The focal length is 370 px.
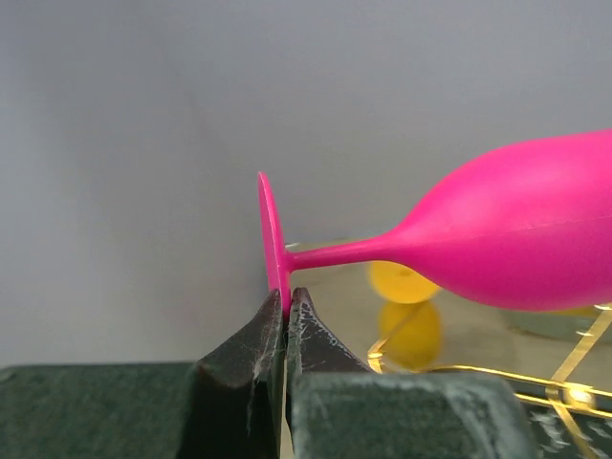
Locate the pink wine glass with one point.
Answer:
(521, 239)

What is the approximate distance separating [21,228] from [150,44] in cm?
30.1

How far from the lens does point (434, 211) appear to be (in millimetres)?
150

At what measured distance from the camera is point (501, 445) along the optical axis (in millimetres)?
29

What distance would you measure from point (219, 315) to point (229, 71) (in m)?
0.373

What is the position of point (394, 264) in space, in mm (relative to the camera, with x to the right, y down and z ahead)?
(87, 33, 389)

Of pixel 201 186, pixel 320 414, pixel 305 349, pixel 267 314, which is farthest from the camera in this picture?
pixel 201 186

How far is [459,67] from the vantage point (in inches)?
20.93

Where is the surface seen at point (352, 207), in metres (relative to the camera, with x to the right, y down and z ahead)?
(0.085, -0.053, 0.767)

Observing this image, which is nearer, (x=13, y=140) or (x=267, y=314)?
(x=267, y=314)

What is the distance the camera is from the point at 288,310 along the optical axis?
11.9 centimetres

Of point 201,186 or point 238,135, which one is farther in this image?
point 238,135

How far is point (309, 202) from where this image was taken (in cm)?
76.7

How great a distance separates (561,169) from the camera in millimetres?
137

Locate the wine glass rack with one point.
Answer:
(565, 368)

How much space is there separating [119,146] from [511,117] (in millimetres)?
565

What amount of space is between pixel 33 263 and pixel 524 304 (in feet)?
1.147

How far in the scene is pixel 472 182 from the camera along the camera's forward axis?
14.9cm

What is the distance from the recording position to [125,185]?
41.1 centimetres
